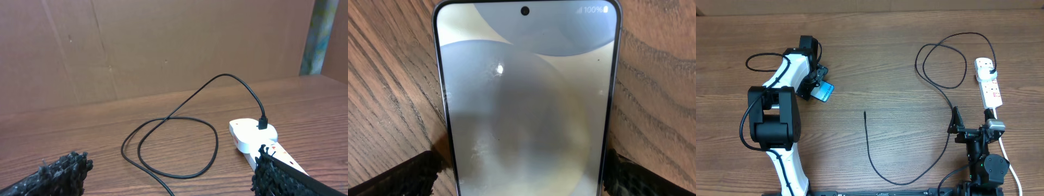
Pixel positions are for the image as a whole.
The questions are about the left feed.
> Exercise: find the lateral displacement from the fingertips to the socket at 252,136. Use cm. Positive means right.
+13.4
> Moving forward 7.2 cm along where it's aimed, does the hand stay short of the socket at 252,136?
Yes.
